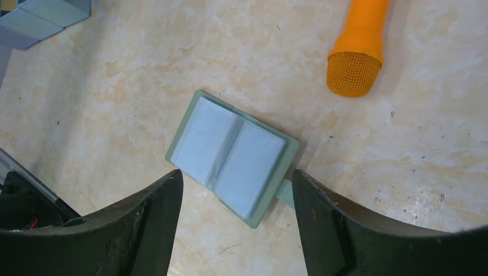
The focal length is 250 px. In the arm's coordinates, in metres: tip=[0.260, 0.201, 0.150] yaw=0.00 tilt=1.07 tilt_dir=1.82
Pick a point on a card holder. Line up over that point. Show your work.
Card holder: at (230, 155)
Going straight down, the gripper lands at: (286, 175)
Gap right in the image ≈ -0.066 m
Gap up in the image ≈ 0.023 m
Image right, in the arm's axes = (cos(yaw), sin(yaw)) = (cos(0.00), sin(0.00)) = (1.000, 0.000)
Image up, in the arm's axes = (-sin(yaw), cos(yaw)) = (0.000, 1.000)
Move = gap right × image right + gap up × image up = -0.066 × (1.000, 0.000) + 0.023 × (0.000, 1.000) = (-0.066, 0.023) m
Target = tip + move = (0.260, 0.201) + (-0.066, 0.023) = (0.194, 0.224) m
Length of the move = √((-0.066)² + 0.023²) = 0.070 m
Already lined up (within 0.02 m)? 0.070 ≥ 0.02, so no
